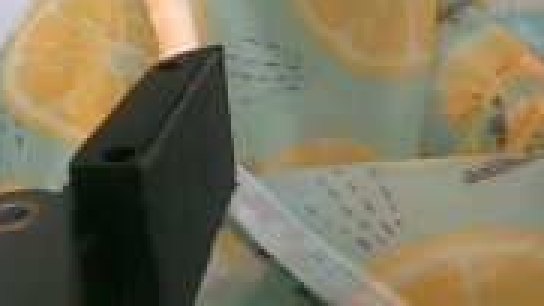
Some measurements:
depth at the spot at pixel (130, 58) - 163 mm
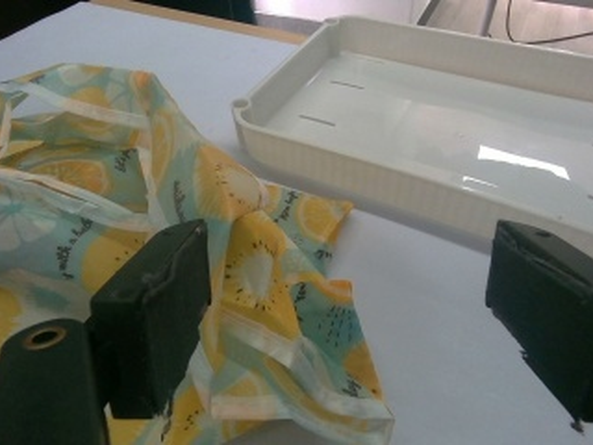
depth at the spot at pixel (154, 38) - 483 mm
